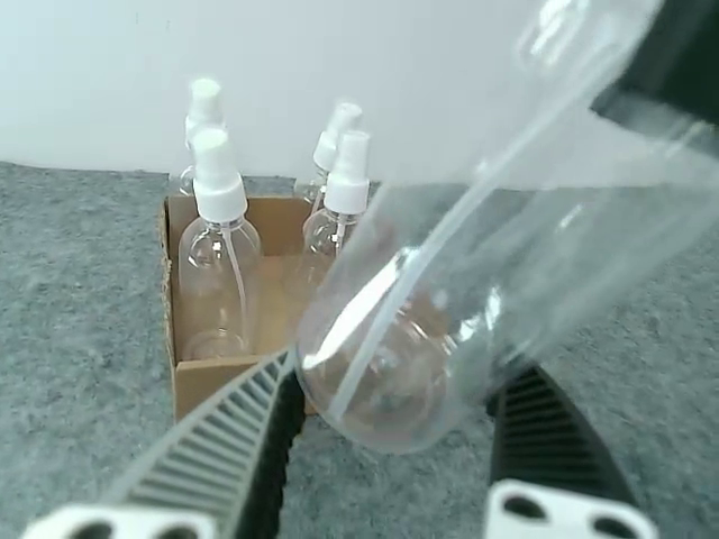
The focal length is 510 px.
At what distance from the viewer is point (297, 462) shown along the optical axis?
24.1 centimetres

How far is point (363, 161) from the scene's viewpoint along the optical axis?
0.278 meters

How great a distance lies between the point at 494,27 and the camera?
1.541 ft

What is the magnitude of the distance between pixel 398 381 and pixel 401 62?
0.418 metres

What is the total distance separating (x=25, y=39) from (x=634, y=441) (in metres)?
0.492

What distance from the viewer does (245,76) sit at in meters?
0.440

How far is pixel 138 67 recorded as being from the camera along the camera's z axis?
1.341 feet

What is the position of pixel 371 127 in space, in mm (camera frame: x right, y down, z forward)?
(14, -146, 507)

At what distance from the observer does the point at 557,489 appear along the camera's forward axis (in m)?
0.079

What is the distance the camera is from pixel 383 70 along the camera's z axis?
1.552 ft

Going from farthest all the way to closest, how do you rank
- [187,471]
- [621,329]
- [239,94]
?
[239,94]
[621,329]
[187,471]

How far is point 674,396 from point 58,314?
37.5 cm

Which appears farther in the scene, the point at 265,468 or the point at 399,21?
the point at 399,21

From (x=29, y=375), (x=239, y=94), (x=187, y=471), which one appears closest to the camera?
(x=187, y=471)

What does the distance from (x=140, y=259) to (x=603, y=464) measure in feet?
1.087

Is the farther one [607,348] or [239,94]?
[239,94]

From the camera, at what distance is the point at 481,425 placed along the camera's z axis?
0.273m

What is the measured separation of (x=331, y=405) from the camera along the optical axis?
12.2 cm

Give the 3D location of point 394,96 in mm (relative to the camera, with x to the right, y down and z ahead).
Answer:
(37, -172, 493)

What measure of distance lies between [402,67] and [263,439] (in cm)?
45.0

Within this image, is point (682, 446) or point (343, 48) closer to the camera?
point (682, 446)

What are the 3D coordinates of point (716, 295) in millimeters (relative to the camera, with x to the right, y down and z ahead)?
(280, 18, 396)

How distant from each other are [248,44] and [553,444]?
0.419 meters
